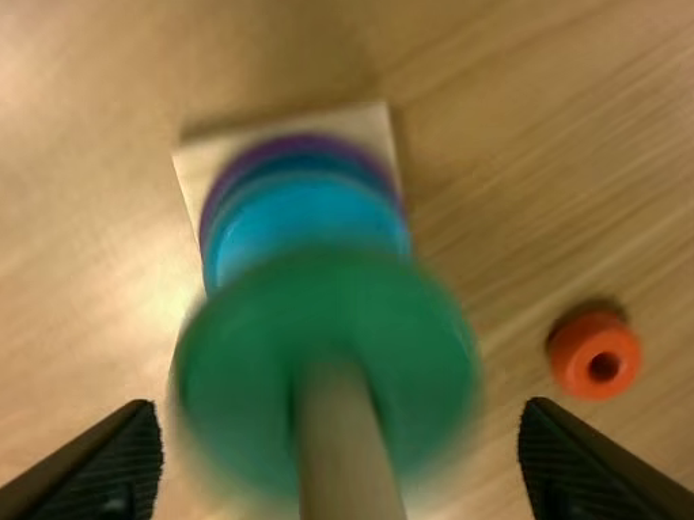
[INFO] the spot at pixel <42, 194> or the spot at pixel <394, 321> farther away: The spot at pixel <42, 194>.
[INFO] point-to-point distance the spot at pixel <42, 194>–the spot at pixel <308, 215>: 12.1cm.
[INFO] range to the spot at pixel <94, 255>: 22.4cm.
